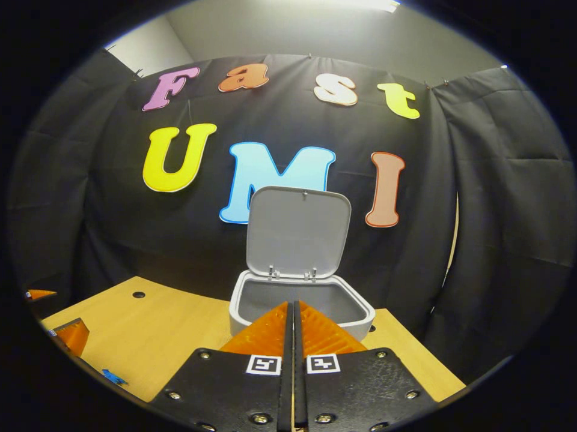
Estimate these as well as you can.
distance from camera to the bin at (299, 235)? Tell me briefly.
Maybe 344 millimeters.
How far is the surface at (353, 255) from me, looking through this camera? Tell me briefly.
Roughly 617 millimeters.
Find the depth of the surface at (418, 210). Tell me briefly.
About 613 millimeters.
Let me know whether the surface at (388, 306) is farther from the camera than 1000 millimeters. Return a boolean.
false
So how far away from us is the surface at (345, 277) in this picture? Tell me briefly.
629 millimeters.
What's the depth of the surface at (392, 284) in this frame? Tell me briefly.
Approximately 645 millimeters.
need distance the bin at (299, 235) to the surface at (388, 306)
Tell me briefly.
Approximately 644 millimeters.
